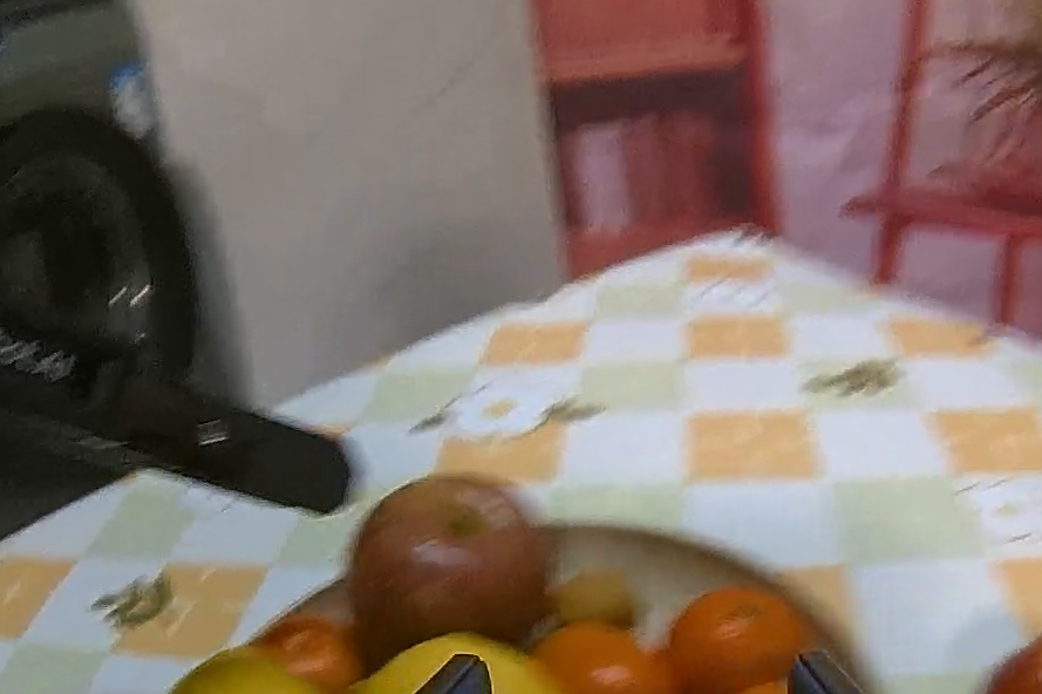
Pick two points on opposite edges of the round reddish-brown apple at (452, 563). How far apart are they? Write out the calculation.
Actual size ≈ 5.9 cm
Edge pixels: (348, 581), (551, 547)
Apparent size = √((551 - 348)² + (581 - 547)²) = 206 px
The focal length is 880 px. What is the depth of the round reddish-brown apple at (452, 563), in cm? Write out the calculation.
Distance from the camera = focal length · actual size / apparent size = 880 · 5.9 / 206 = 25.2 cm
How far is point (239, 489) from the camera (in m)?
0.174
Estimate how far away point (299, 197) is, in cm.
114.4
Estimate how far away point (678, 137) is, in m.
0.759
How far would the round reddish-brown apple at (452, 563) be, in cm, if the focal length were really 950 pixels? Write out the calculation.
Distance from the camera = focal length · actual size / apparent size = 950 · 5.9 / 206 = 27.2 cm
